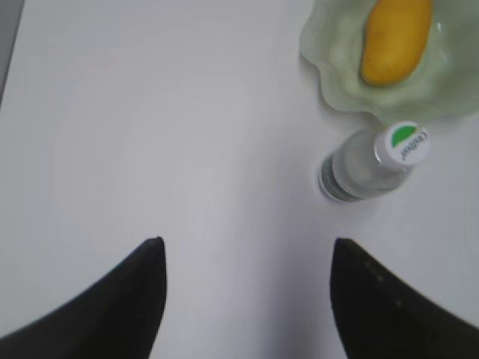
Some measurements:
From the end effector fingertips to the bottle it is 0.19 m.
